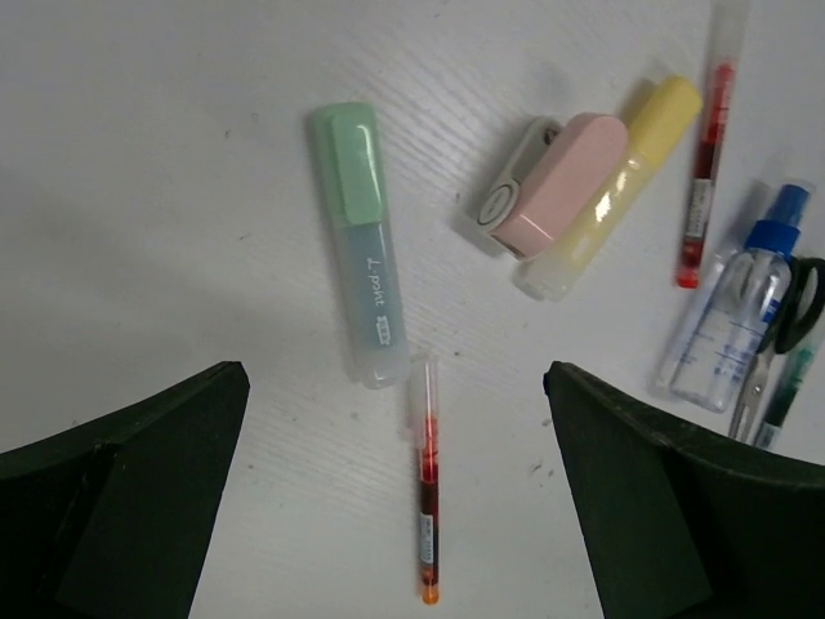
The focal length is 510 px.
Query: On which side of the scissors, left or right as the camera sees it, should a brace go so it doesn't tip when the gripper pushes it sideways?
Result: Right
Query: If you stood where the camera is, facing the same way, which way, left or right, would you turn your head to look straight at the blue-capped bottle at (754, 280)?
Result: Right
